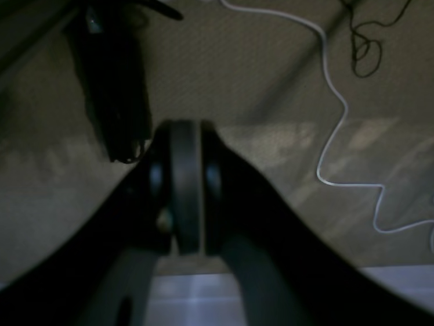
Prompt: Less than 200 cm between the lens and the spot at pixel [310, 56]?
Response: Yes

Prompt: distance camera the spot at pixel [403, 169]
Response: 92.7 cm

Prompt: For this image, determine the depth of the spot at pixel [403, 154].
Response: 89.6 cm

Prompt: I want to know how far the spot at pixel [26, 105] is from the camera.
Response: 70.8 cm

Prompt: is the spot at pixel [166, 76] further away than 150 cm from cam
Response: No

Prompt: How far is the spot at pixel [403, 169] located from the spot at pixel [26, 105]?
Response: 99.9 cm

